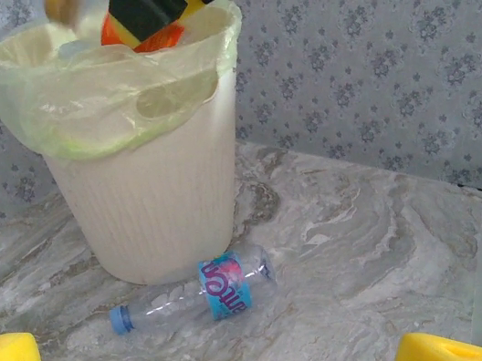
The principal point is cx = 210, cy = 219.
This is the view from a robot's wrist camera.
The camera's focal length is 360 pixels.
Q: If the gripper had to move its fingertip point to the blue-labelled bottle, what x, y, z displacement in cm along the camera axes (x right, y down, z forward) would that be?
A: (2.2, 3.6, 30.4)
